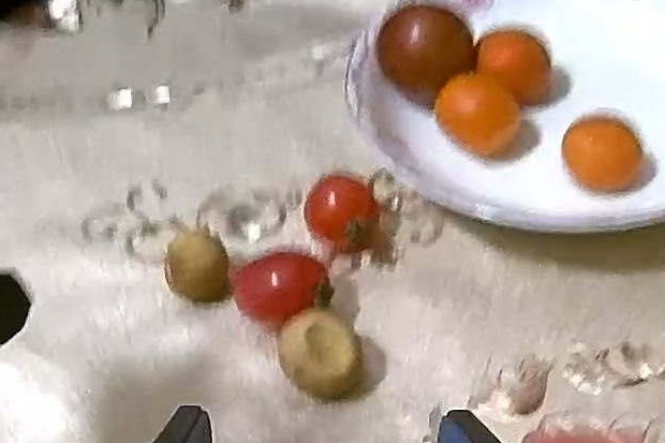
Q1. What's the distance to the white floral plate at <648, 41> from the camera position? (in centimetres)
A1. 33.5 centimetres.

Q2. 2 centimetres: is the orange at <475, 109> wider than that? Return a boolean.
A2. true

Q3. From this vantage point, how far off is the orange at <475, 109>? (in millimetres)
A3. The depth is 300 millimetres.

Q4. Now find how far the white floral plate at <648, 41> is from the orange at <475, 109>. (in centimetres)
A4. Looks like 10.4 centimetres.

